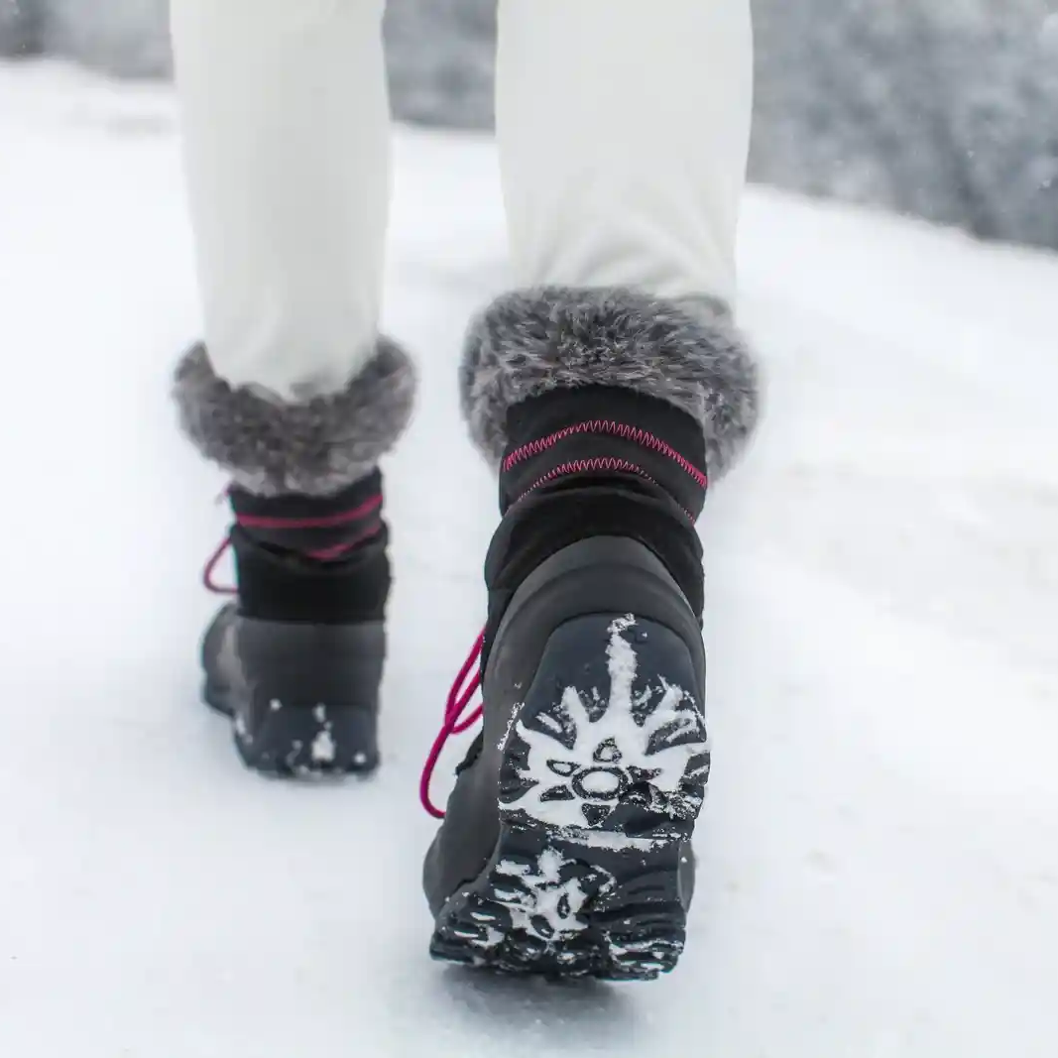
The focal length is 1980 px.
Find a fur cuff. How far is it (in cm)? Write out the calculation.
Location: (610, 357)
Endpoints: (467, 348), (756, 373)
Apparent size = √((756 - 467)² + (373 - 348)²) = 290 px
Physical size ≈ 13.4 cm
Distance = focal length × physical size / apparent size = 1980 × 13.4 / 290 = 91.5 cm
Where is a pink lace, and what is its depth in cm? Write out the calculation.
Location: (454, 719)
Endpoints: (424, 809), (483, 634)
Apparent size = √((483 - 424)² + (809 - 634)²) = 185 px
Physical size ≈ 9.3 cm
Distance = focal length × physical size / apparent size = 1980 × 9.3 / 185 = 99.5 cm
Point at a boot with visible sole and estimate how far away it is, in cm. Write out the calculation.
Location: (581, 701)
Endpoints: (553, 973), (620, 392)
Apparent size = √((620 - 553)² + (973 - 392)²) = 585 px
Physical size ≈ 25.0 cm
Distance = focal length × physical size / apparent size = 1980 × 25.0 / 585 = 84.6 cm
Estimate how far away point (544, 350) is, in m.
0.92
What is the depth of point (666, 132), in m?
0.90
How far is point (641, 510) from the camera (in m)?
0.88
